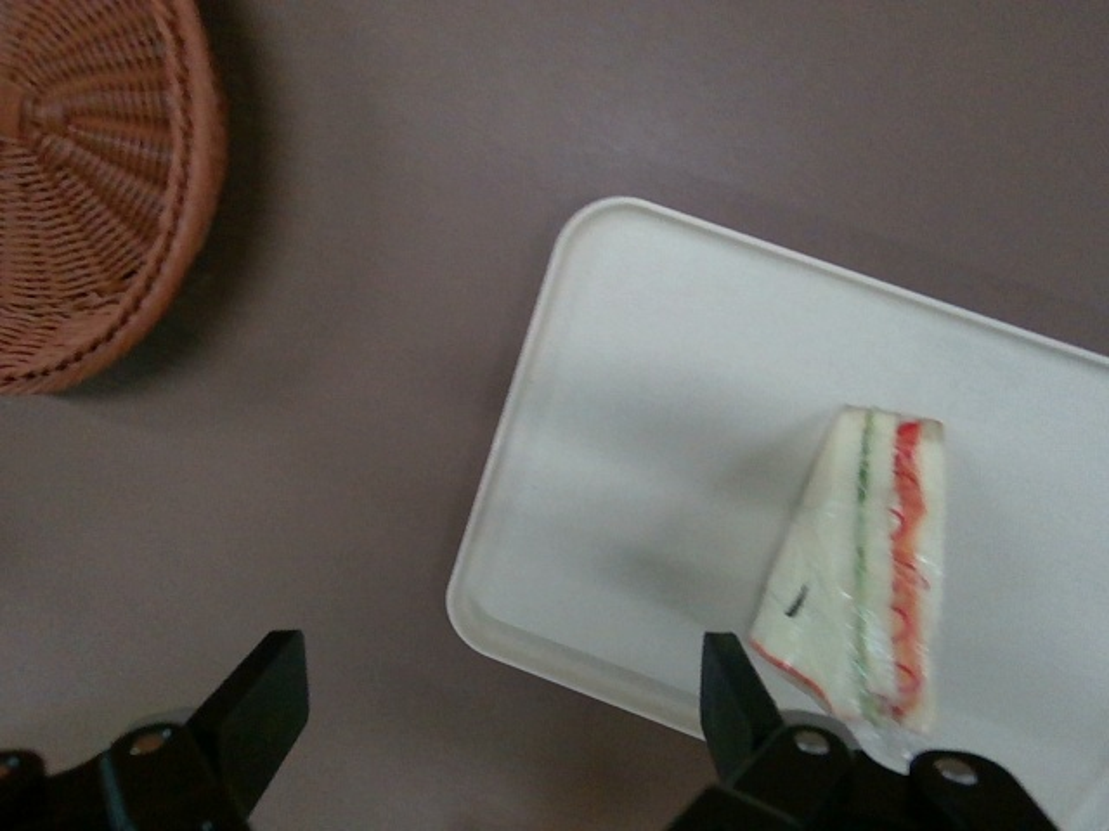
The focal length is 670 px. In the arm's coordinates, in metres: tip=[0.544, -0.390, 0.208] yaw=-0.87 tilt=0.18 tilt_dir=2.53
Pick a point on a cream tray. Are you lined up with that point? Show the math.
Cream tray: at (659, 399)
Going straight down, the gripper lands at: (598, 442)
Error right in the picture ≈ 0.033 m
Error up in the picture ≈ 0.025 m
Picture right, in the arm's axes = (cos(yaw), sin(yaw)) = (cos(-0.87), sin(-0.87)) = (0.645, -0.764)
Picture up, in the arm's axes = (-sin(yaw), cos(yaw)) = (0.764, 0.645)
Move = error right × picture right + error up × picture up = 0.033 × (0.645, -0.764) + 0.025 × (0.764, 0.645) = (0.040, -0.009) m
New position = tip + move = (0.544, -0.390) + (0.040, -0.009) = (0.584, -0.399) m
Length of the move = √(0.040² + (-0.009)²) = 0.041 m
Lined up (within 0.02 m)? 0.041 ≥ 0.02, so no
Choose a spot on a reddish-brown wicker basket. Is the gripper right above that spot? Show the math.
Reddish-brown wicker basket: at (87, 172)
Going straight down, the gripper lands at: (598, 442)
Error right in the picture ≈ -0.272 m
Error up in the picture ≈ 0.146 m
Picture right, in the arm's axes = (cos(yaw), sin(yaw)) = (cos(-0.87), sin(-0.87)) = (0.645, -0.764)
Picture up, in the arm's axes = (-sin(yaw), cos(yaw)) = (0.764, 0.645)
Move = error right × picture right + error up × picture up = -0.272 × (0.645, -0.764) + 0.146 × (0.764, 0.645) = (-0.064, 0.302) m
New position = tip + move = (0.544, -0.390) + (-0.064, 0.302) = (0.480, -0.088) m
Length of the move = √((-0.064)² + 0.302²) = 0.309 m
Lined up (within 0.02 m)? 0.309 ≥ 0.02, so no
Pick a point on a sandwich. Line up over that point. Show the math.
Sandwich: at (862, 563)
Going straight down, the gripper lands at: (598, 442)
Error right in the picture ≈ 0.120 m
Error up in the picture ≈ -0.033 m
Picture right, in the arm's axes = (cos(yaw), sin(yaw)) = (cos(-0.87), sin(-0.87)) = (0.645, -0.764)
Picture up, in the arm's axes = (-sin(yaw), cos(yaw)) = (0.764, 0.645)
Move = error right × picture right + error up × picture up = 0.120 × (0.645, -0.764) + (-0.033) × (0.764, 0.645) = (0.052, -0.113) m
New position = tip + move = (0.544, -0.390) + (0.052, -0.113) = (0.596, -0.503) m
Length of the move = √(0.052² + (-0.113)²) = 0.124 m
Already lined up (within 0.02 m)? 0.124 ≥ 0.02, so no
